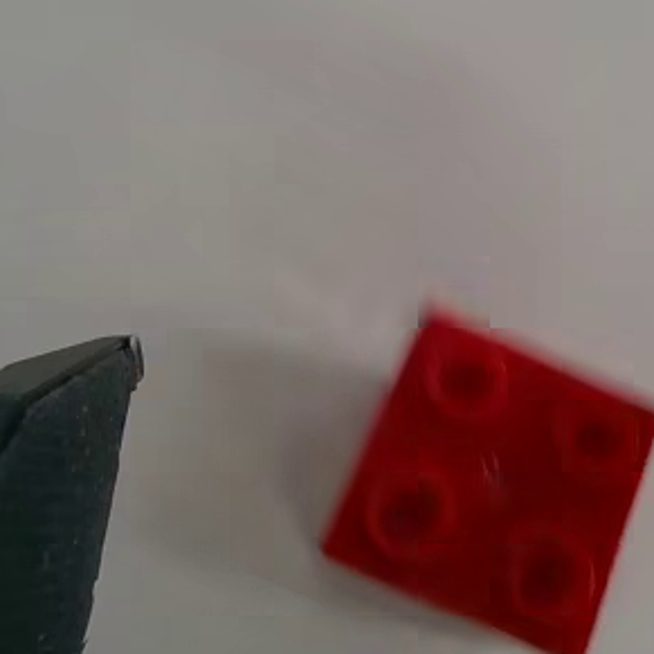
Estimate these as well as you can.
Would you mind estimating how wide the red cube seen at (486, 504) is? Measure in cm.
3.1 cm.

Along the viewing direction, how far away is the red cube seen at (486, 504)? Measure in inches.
4.0 in.

